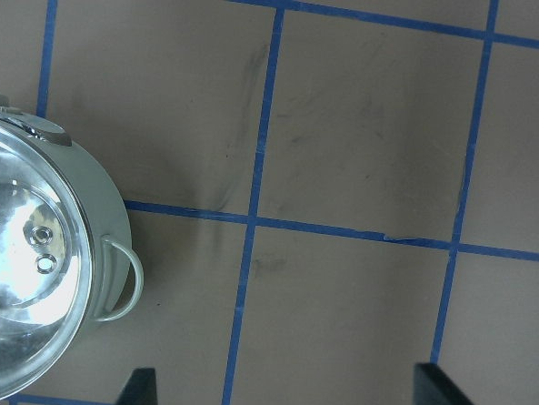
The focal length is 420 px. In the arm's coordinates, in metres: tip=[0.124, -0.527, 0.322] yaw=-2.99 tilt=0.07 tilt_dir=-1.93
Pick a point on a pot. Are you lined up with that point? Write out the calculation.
Pot: pixel (103, 228)
Spot straight below the gripper: (253, 260)
Gap right in the image ≈ -0.132 m
Gap up in the image ≈ 0.045 m
Image right, in the arm's axes = (cos(yaw), sin(yaw)) = (cos(-2.99), sin(-2.99)) = (-0.989, -0.151)
Image up, in the arm's axes = (-sin(yaw), cos(yaw)) = (0.151, -0.989)
Move = gap right * image right + gap up * image up = -0.132 * (-0.989, -0.151) + 0.045 * (0.151, -0.989) = (0.137, -0.025) m
New position = tip + move = (0.124, -0.527) + (0.137, -0.025) = (0.261, -0.552) m
Length of the move = sqrt(0.137^2 + (-0.025)^2) = 0.139 m
Lined up (within 0.02 m)? 0.139 >= 0.02, so no
